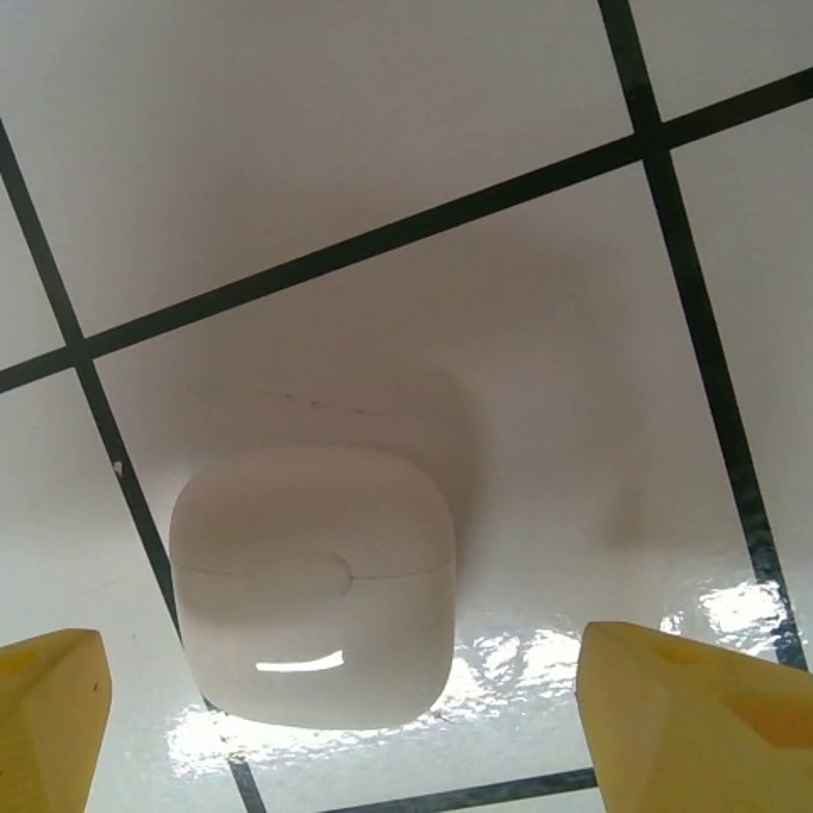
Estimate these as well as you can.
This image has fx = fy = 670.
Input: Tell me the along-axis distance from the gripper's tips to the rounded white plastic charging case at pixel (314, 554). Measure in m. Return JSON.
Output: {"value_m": 0.014}
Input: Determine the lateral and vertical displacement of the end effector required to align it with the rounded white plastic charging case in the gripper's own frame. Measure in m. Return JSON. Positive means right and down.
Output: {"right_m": -0.004, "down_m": -0.007}
